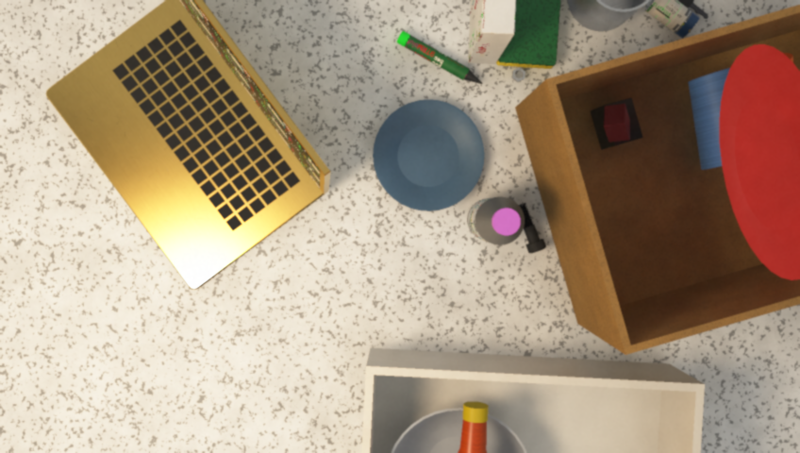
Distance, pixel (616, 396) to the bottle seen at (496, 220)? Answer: ~34.8 cm
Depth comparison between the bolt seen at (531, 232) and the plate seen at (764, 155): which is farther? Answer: the bolt
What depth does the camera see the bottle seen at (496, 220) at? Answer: ~84.0 cm
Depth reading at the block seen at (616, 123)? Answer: ~92.3 cm
